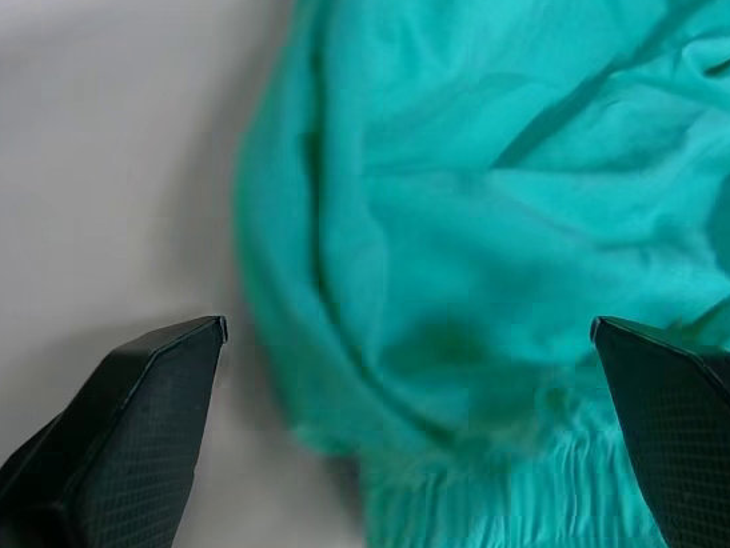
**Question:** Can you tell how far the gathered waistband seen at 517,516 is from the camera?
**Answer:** 10.1 cm, roughly.

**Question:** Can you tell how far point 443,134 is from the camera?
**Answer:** 11.7 cm, roughly.

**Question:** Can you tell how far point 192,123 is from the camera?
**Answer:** 10.4 cm, roughly.

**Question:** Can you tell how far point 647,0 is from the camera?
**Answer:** 17.1 cm, roughly.

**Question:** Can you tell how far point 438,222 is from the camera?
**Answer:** 10.6 cm, roughly.

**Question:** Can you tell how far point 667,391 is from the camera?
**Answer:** 7.5 cm, roughly.

